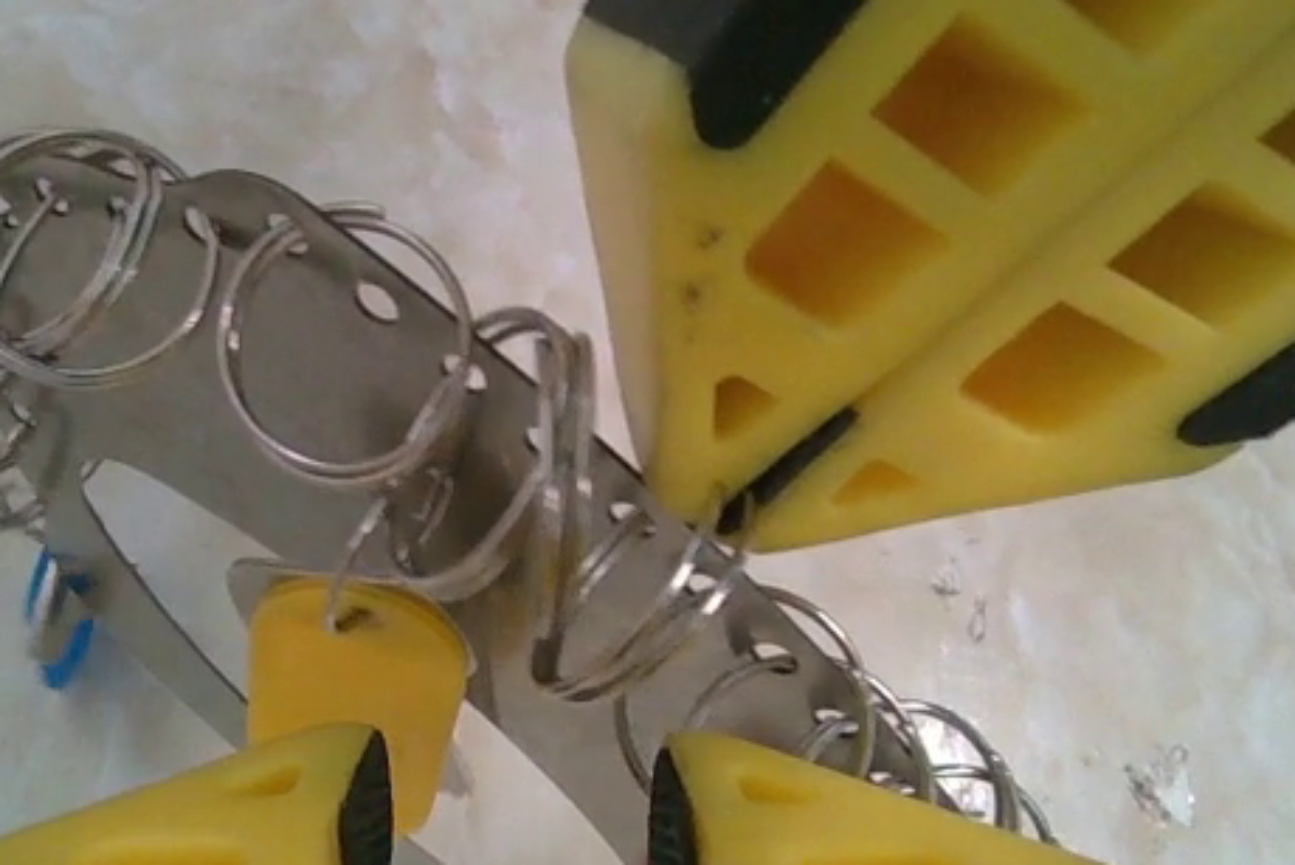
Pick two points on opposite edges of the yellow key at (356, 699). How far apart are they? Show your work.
Physical span ≈ 2.3 cm
Opposite edges: (249, 670), (455, 727)
Span in the image = √((455 - 249)² + (727 - 670)²) = 214 px
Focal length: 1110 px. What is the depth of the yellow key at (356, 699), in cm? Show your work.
Distance = focal length · physical span / span in the image = 1110 · 2.3 / 214 = 11.9 cm
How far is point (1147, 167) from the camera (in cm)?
6.5
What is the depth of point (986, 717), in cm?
22.6
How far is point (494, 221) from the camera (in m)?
0.285
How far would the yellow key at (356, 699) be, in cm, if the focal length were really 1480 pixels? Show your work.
Distance = focal length · physical span / span in the image = 1480 · 2.3 / 214 = 15.9 cm
